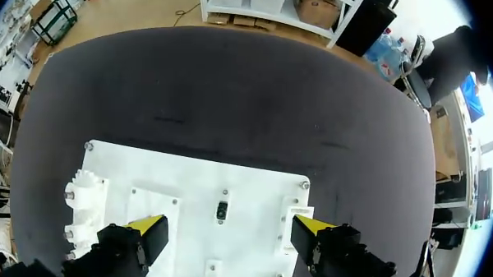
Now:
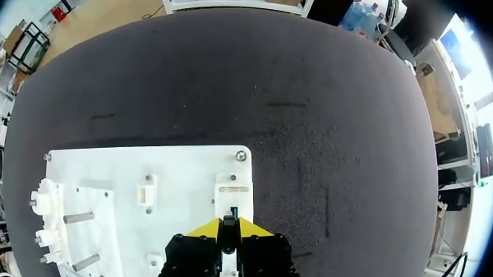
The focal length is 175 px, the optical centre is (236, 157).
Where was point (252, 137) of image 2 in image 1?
[309, 169]
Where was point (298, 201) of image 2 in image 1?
[333, 222]
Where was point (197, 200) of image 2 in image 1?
[265, 216]
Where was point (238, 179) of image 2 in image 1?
[300, 203]
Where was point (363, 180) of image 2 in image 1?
[377, 210]
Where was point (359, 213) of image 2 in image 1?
[370, 235]
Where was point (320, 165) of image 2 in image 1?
[351, 196]
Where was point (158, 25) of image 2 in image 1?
[228, 39]
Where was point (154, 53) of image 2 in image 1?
[227, 69]
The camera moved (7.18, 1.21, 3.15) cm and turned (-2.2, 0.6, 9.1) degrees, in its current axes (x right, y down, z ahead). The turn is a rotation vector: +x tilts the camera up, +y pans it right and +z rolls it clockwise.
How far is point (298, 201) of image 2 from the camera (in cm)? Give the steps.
Match in image 1: (333, 222)
Lens distortion: too large to triangulate
Estimated depth ≈ 15.9 cm
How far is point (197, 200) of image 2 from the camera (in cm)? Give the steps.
Match in image 1: (265, 216)
Lens distortion: small
With the camera's turn undone = (265, 216) rotated by (2.2, -0.6, -9.1) degrees = (271, 203)
Disparity in x = 271 - 197 = 74 px
Pixels from centre = 271 - 236 = 35 px
Depth = (focal length * move right - pixels from centre * move ahead) / disparity = (175 * 7.18 - 35 * 3.15) / 74 = (1256.5 - 110.25) / 74 = 1146.25 / 74 = 15.5 cm
